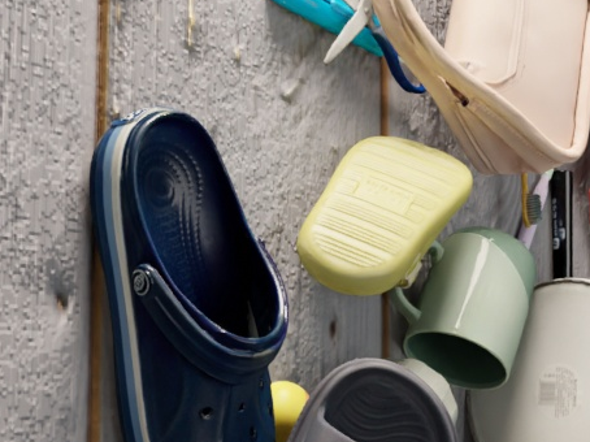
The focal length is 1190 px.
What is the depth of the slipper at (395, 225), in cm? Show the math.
Edges: (428, 146), (332, 290)
True size across the line of sight ≈ 12.2 cm
Size in the image = √((428 − 332)² + (290 − 146)²) = 173 px
Distance from the camera = focal length × true size ÷ size in the image = 1190 × 12.2 ÷ 173 = 83.9 cm
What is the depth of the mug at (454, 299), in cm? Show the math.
Edges: (468, 228), (468, 389)
True size across the line of sight ≈ 12.5 cm
Size in the image = 389 − 228 = 161 px
Distance from the camera = focal length × true size ÷ size in the image = 1190 × 12.5 ÷ 161 = 92.4 cm
